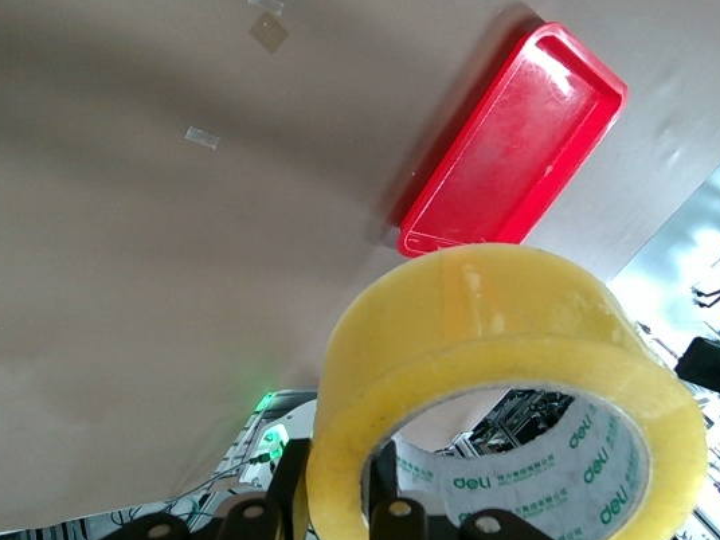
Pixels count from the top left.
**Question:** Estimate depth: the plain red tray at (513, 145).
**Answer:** Roughly 717 mm

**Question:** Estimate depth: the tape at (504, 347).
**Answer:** Roughly 113 mm

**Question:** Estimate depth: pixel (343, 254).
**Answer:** Roughly 703 mm

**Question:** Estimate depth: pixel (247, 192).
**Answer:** Roughly 561 mm

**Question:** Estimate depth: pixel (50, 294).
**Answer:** Roughly 522 mm

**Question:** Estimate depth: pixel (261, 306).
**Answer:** Roughly 692 mm

